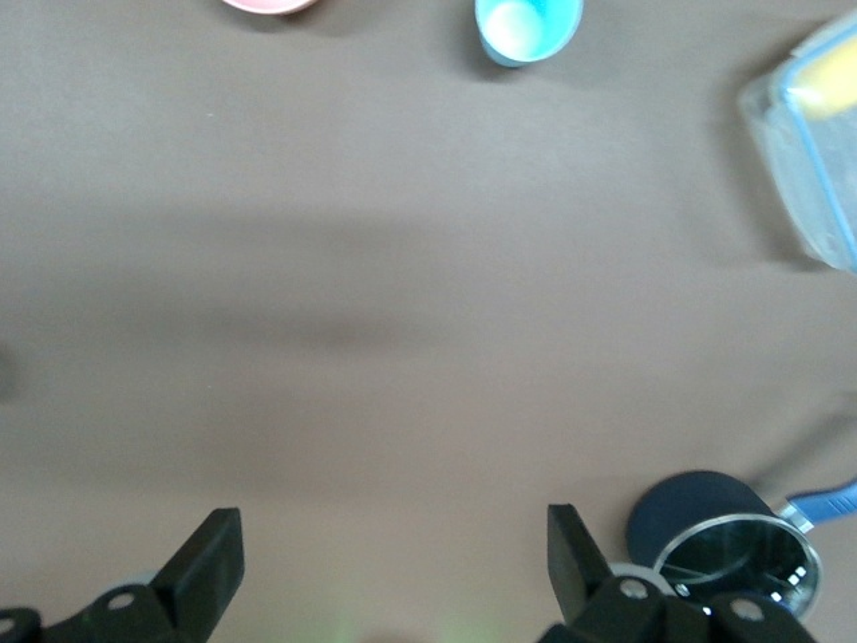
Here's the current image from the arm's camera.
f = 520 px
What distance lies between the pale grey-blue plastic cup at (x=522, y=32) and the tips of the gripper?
438 millimeters in a straight line.
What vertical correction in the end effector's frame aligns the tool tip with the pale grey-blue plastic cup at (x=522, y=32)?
Move 280 millimeters up.
